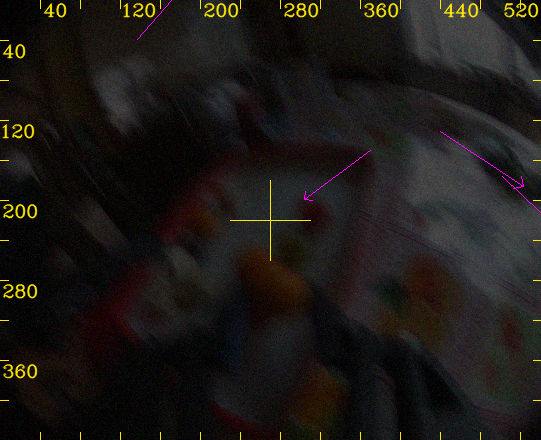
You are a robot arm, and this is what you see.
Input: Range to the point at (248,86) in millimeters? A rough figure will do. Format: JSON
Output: {"result_mm": 718}
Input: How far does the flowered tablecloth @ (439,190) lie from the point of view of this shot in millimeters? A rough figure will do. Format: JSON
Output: {"result_mm": 196}
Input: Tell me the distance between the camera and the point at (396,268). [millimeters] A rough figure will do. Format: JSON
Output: {"result_mm": 154}
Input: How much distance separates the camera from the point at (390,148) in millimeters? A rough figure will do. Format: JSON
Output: {"result_mm": 276}
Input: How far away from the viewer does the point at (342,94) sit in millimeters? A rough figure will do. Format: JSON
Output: {"result_mm": 362}
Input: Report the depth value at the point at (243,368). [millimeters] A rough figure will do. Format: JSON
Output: {"result_mm": 129}
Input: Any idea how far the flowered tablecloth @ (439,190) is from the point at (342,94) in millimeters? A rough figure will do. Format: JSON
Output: {"result_mm": 303}
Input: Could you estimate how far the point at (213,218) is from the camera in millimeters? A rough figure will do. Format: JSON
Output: {"result_mm": 226}
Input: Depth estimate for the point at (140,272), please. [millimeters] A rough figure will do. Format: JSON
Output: {"result_mm": 196}
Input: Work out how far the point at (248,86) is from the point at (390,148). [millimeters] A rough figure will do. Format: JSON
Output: {"result_mm": 720}
